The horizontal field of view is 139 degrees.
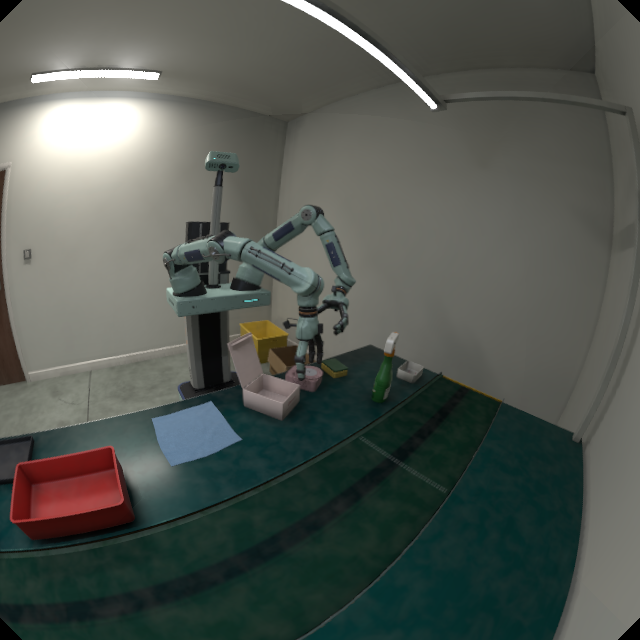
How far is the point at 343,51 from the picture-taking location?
3.766ft

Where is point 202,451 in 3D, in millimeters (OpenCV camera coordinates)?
(-283, 317, 536)

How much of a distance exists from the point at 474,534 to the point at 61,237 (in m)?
3.000

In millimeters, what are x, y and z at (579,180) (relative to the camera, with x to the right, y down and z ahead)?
(1432, -770, 789)

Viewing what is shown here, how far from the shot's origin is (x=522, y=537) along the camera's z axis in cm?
30.0

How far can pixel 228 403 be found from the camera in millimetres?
741

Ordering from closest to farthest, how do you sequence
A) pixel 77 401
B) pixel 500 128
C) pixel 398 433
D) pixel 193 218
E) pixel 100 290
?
pixel 398 433 < pixel 500 128 < pixel 77 401 < pixel 100 290 < pixel 193 218

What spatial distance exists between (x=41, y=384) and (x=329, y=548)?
285.8 cm

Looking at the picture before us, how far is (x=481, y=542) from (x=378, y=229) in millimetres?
1967

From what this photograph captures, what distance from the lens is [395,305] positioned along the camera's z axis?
6.265ft

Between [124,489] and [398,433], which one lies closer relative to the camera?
[124,489]

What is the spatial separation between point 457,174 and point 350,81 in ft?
4.087

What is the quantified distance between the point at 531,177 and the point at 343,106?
1.789 metres

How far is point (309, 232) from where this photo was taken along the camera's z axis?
2508 mm

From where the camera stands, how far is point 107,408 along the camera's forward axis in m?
1.488

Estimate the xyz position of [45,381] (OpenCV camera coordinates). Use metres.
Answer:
(-2.629, 0.589, 1.481)

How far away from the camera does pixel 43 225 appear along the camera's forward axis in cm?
124.5

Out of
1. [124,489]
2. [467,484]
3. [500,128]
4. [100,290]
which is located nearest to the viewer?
[124,489]

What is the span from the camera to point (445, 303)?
160.7 cm

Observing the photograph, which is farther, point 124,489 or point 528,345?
point 528,345

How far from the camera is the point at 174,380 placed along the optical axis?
6.739ft

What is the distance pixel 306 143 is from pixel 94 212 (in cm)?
219.3

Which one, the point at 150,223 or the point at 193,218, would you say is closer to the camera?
the point at 150,223
